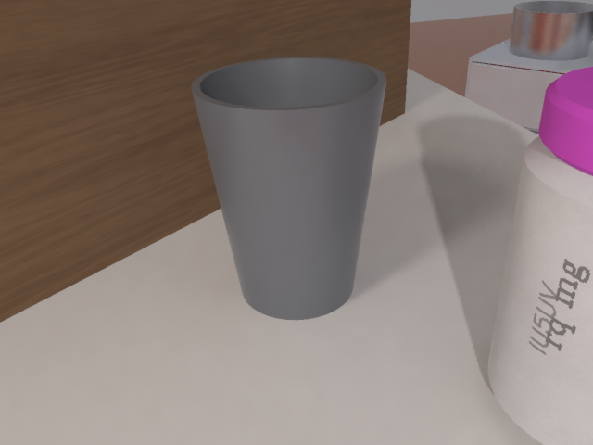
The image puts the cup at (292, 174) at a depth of 19 cm.
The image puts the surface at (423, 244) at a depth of 28 cm.
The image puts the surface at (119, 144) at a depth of 26 cm.
